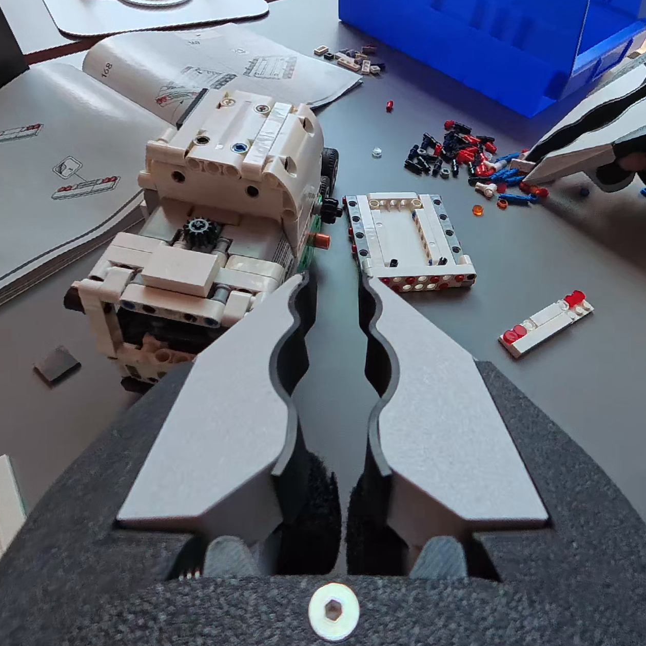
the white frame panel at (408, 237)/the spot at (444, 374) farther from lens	white frame panel at (408, 237)
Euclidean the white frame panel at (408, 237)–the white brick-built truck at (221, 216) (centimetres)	15
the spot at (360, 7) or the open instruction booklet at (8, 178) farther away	spot at (360, 7)
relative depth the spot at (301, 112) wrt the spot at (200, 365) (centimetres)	9
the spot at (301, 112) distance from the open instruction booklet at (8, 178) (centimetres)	23
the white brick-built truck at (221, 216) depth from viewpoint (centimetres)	18
